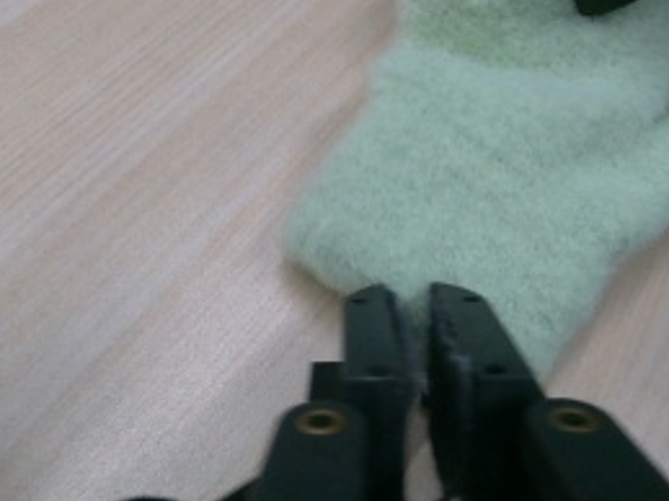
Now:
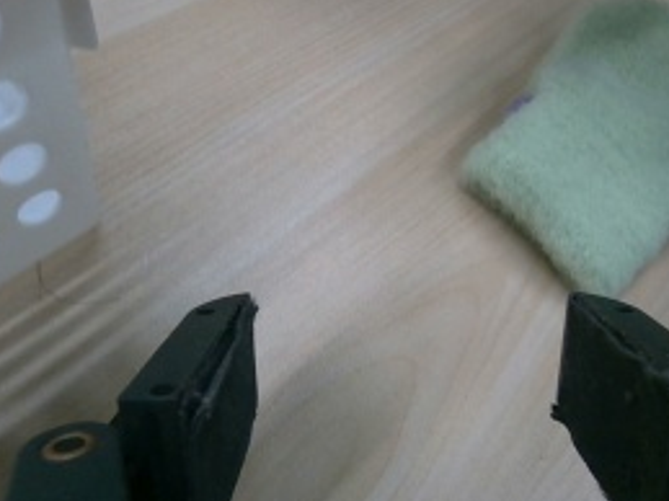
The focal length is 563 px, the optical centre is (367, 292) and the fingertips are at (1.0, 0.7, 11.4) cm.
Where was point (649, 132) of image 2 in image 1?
[548, 120]
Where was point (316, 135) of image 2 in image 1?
[80, 253]
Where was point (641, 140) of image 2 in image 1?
[537, 136]
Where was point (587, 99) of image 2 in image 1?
[440, 92]
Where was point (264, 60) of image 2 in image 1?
[4, 157]
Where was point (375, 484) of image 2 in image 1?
out of view
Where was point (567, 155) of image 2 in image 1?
[414, 198]
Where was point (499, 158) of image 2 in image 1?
[312, 230]
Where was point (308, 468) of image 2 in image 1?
out of view
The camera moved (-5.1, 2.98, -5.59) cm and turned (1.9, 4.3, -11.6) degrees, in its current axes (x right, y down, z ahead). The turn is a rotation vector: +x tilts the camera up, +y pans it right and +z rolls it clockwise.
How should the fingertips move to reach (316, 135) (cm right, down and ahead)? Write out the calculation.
Same point in image 1: (80, 253)
Lens distortion: small
With the camera's turn undone = (80, 253) rotated by (-1.9, -4.3, 11.6) degrees = (39, 207)
Disparity in x = 39 − 316 = -277 px
Pixels from centre = 39 − 367 = -328 px
Depth = (focal length × move right − pixels from centre × move ahead) ÷ disparity = (563 × (-5.1) − (-328) × (-5.59)) ÷ (-277) = (-2871.3 − 1833.52) ÷ (-277) = -4704.82 ÷ (-277) = 17.0 cm
Right of the camera = (x − centre x) × depth ÷ focal length = (316 − 367) × 17.0 ÷ 563 = -1.5 cm
Down from the camera = (y − centre y) × depth ÷ focal length = (135 − 292) × 17.0 ÷ 563 = -4.7 cm
From the fingertips = (right, down, depth) − fingertips = (-1.5, -4.7, 17.0) − (1.0, 0.7, 11.4) = (-2.5, -5.4, 5.6) cm
Between the fingers? no
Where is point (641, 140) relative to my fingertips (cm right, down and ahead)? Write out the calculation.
Same point in image 1: (537, 136)
Lens distortion: small
With the camera's turn undone = (537, 136) rotated by (-1.9, -4.3, 11.6) degrees = (516, 191)
Disparity in x = 516 − 641 = -125 px
Pixels from centre = 516 − 367 = 149 px
Depth = (focal length × move right − pixels from centre × move ahead) ÷ disparity = (563 × (-5.1) − 149 × (-5.59)) ÷ (-125) = (-2871.3 − (-832.91)) ÷ (-125) = -2038.39 ÷ (-125) = 16.3 cm
Right of the camera = (x − centre x) × depth ÷ focal length = (641 − 367) × 16.3 ÷ 563 = 7.9 cm
Down from the camera = (y − centre y) × depth ÷ focal length = (140 − 292) × 16.3 ÷ 563 = -4.4 cm
From the fingertips = (right, down, depth) − fingertips = (7.9, -4.4, 16.3) − (1.0, 0.7, 11.4) = (6.9, -5.1, 4.9) cm
Between the fingers? no
